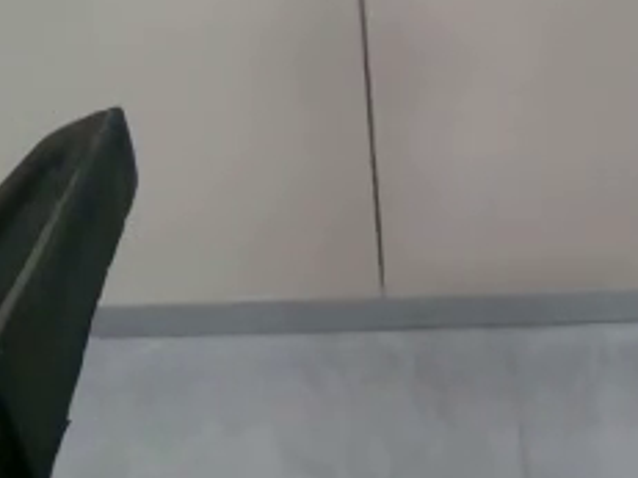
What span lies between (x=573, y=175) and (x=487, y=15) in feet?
0.553

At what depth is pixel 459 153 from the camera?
0.676 m

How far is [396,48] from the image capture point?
0.606 m

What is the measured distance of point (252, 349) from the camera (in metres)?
0.906

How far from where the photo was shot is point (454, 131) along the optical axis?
2.164 ft

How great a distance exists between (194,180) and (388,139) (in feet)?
0.501

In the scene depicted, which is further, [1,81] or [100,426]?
[100,426]

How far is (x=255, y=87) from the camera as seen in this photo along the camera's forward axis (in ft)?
2.077

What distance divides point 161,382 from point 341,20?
437 millimetres

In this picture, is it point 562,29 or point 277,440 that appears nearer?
point 562,29

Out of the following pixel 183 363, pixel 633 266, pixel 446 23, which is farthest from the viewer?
pixel 183 363

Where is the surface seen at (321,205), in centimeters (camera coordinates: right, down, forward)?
(0.3, -2.6, 71.6)

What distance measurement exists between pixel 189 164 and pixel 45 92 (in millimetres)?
113

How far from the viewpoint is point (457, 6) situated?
58.0cm

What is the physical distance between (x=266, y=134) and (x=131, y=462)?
346mm

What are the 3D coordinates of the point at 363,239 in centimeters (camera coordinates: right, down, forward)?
(3.7, 0.0, 74.5)

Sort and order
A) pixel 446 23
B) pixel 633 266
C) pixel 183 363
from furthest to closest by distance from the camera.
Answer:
pixel 183 363 > pixel 633 266 > pixel 446 23

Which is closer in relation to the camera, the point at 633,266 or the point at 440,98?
the point at 440,98

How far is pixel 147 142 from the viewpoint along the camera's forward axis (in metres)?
0.676

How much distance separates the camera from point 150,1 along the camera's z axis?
58.7 cm

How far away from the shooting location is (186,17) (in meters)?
0.596

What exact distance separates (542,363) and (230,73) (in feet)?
1.421

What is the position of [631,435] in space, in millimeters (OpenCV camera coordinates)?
(283, 178, 810)
